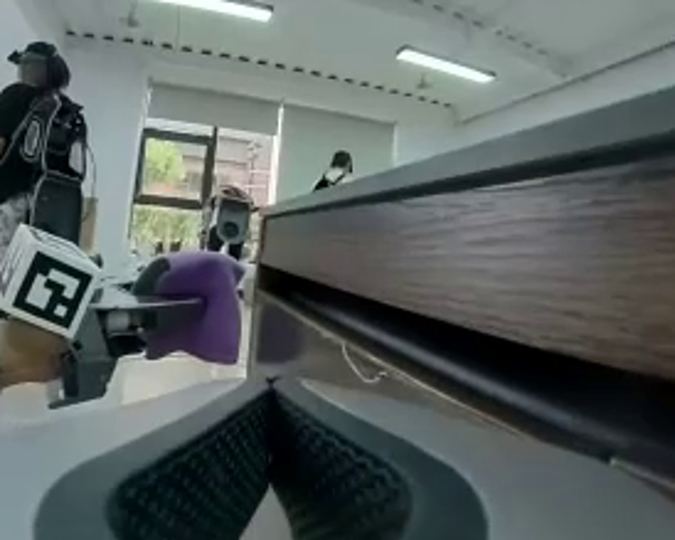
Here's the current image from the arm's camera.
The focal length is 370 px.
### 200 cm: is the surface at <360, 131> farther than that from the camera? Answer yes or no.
yes

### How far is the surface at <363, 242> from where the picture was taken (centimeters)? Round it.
approx. 21 cm

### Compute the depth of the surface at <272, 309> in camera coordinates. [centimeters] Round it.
approx. 37 cm

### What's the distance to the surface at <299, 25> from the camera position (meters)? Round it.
approx. 3.28 m

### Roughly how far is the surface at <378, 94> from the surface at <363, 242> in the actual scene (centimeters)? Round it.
approx. 524 cm

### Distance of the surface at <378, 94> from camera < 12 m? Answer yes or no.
yes

